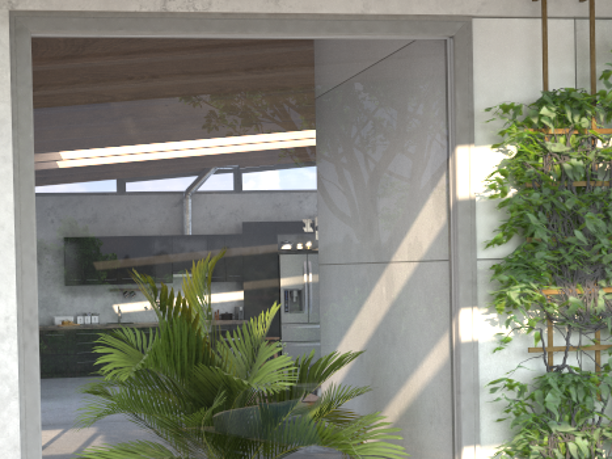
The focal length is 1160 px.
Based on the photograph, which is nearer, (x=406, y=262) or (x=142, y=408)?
(x=142, y=408)

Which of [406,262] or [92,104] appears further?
[406,262]

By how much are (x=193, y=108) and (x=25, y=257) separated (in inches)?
34.2

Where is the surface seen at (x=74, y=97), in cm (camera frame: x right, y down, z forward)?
(-88, -50, 440)

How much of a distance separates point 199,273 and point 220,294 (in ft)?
0.38

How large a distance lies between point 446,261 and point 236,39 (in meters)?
1.21

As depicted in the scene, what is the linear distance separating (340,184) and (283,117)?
35 cm

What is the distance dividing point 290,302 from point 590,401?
123 cm

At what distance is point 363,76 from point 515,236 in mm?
892

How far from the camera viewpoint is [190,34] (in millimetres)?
4498

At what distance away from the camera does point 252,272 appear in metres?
4.54

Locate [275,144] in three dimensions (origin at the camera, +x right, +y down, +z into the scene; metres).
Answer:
(-0.12, -0.33, 4.58)

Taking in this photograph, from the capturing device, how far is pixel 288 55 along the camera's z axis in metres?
4.61

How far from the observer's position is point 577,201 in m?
4.61

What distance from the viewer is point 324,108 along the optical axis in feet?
15.2

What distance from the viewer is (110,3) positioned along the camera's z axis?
14.4ft

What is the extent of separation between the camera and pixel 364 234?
15.3 ft

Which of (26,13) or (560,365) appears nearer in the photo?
(26,13)

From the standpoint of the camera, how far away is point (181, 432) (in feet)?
14.6

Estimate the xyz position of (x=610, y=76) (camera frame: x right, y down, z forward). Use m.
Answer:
(1.20, -0.60, 4.81)

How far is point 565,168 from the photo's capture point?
4.67m
